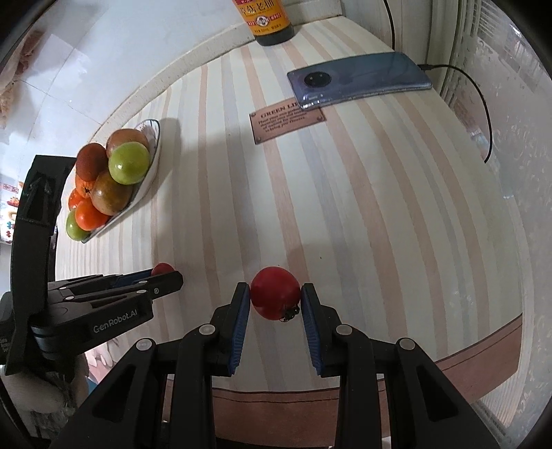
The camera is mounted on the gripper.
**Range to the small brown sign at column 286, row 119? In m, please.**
0.192 m

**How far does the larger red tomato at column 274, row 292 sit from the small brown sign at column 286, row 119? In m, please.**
0.166 m

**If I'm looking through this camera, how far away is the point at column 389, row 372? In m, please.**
0.061 m

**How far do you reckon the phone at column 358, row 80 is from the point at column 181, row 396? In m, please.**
0.265 m

